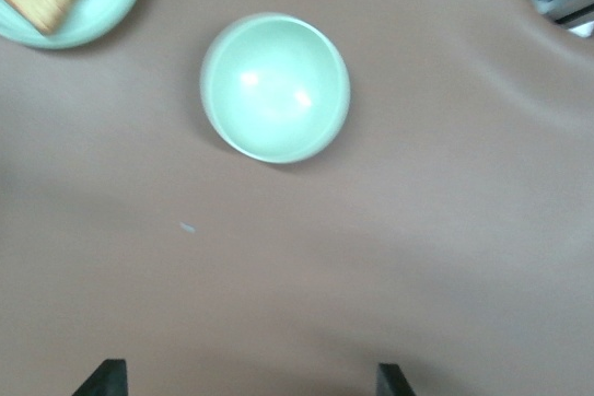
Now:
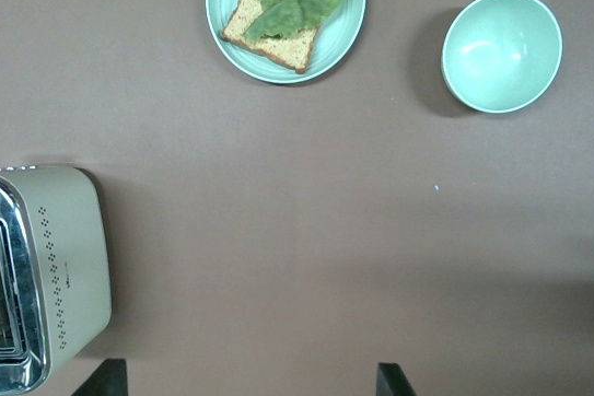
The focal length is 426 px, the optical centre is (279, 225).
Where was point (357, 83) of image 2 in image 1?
[120, 74]
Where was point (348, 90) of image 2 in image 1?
[107, 78]
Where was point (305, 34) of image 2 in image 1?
out of view
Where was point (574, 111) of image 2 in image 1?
[360, 187]
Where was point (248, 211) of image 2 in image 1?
out of view
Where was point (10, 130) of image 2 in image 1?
out of view
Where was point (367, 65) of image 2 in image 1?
[138, 55]
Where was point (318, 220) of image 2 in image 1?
[31, 227]
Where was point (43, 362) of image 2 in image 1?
out of view
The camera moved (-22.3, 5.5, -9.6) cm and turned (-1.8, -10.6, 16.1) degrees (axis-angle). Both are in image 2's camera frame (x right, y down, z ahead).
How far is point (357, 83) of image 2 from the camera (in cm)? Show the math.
Match in image 1: (120, 74)
Lens distortion: small
With the camera's turn undone = (120, 74) rotated by (1.8, 10.6, -16.1) degrees = (168, 105)
Shift in x = 168 - 357 = -189 px
Pixels from centre = 168 - 279 = -111 px
Depth = (focal length · move right - pixels from centre · move ahead) / shift = (426 · (-22.3) - (-111) · (-9.6)) / (-189) = (-9499.8 - 1065.6) / (-189) = -10565.4 / (-189) = 55.9 cm
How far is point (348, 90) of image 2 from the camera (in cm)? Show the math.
Match in image 1: (107, 78)
Lens distortion: small
With the camera's turn undone = (107, 78) rotated by (1.8, 10.6, -16.1) degrees = (158, 113)
Shift in x = 158 - 348 = -190 px
Pixels from centre = 158 - 279 = -121 px
Depth = (focal length · move right - pixels from centre · move ahead) / shift = (426 · (-22.3) - (-121) · (-9.6)) / (-190) = (-9499.8 - 1161.6) / (-190) = -10661.4 / (-190) = 56.1 cm
